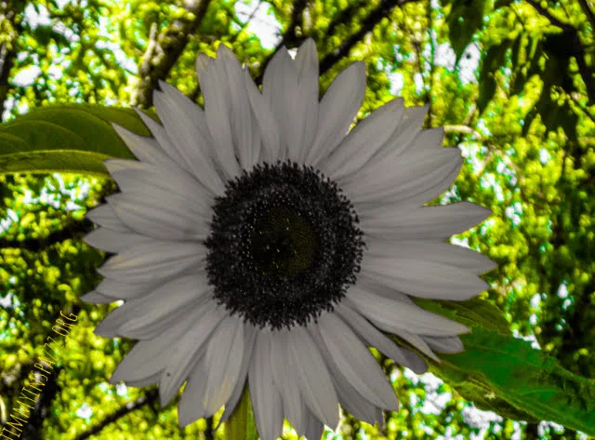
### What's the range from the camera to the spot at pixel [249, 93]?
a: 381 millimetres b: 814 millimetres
a: 381 millimetres

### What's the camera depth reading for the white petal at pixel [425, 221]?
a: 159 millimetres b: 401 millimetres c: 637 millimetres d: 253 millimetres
b: 401 millimetres

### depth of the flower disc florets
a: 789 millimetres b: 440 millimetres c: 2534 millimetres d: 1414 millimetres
b: 440 millimetres

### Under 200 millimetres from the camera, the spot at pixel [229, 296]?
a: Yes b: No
b: No

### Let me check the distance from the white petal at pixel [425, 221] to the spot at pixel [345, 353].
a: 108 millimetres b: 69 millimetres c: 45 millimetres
b: 69 millimetres

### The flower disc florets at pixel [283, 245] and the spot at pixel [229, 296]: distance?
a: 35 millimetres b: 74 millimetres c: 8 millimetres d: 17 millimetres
a: 35 millimetres

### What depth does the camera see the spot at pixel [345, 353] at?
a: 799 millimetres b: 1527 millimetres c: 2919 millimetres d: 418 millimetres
d: 418 millimetres

